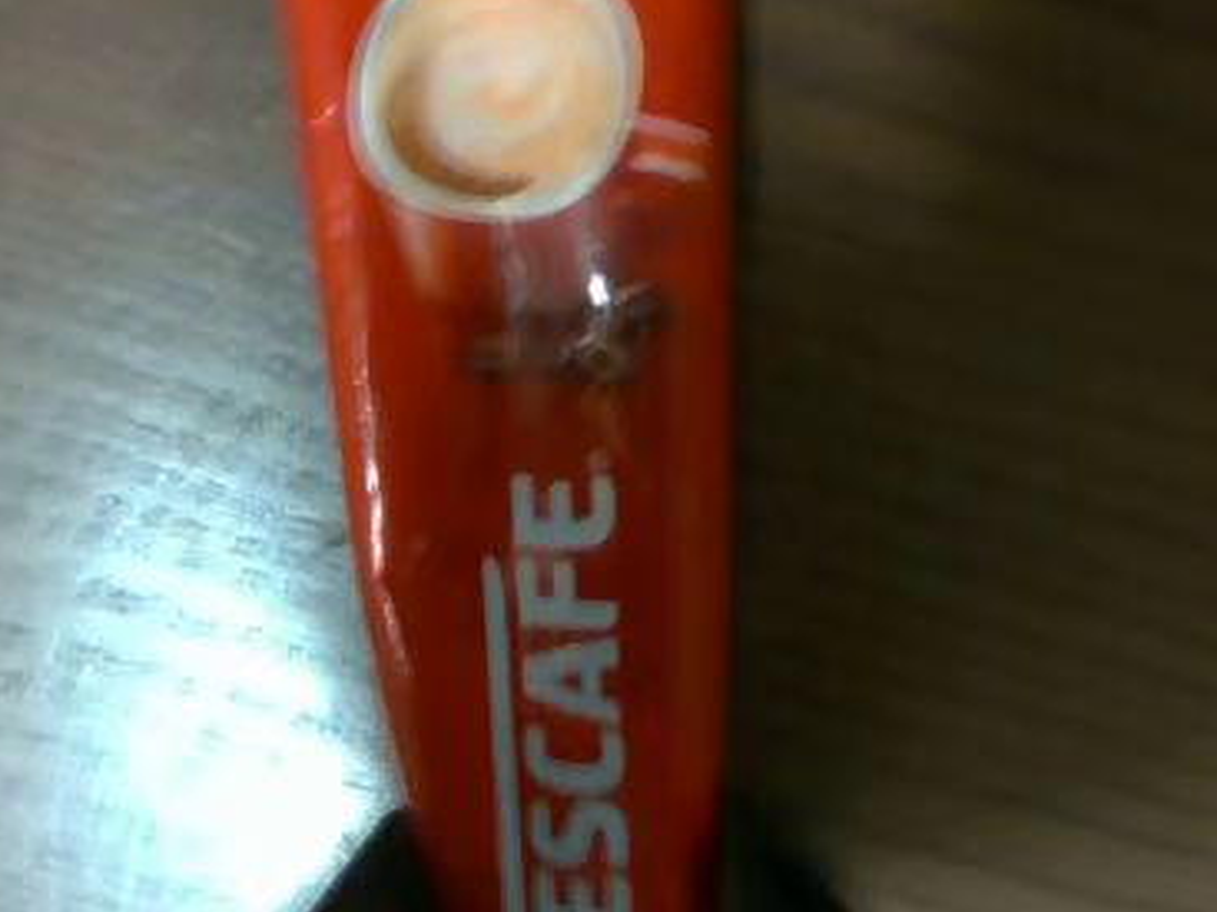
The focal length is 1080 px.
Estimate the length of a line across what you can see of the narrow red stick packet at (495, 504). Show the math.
True span ~ 2.8 cm
Endpoints: (353, 504), (724, 504)
Span in the image = 724 - 353 = 371 px
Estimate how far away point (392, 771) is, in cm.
9.6
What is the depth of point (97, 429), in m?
0.088
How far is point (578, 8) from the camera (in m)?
0.070
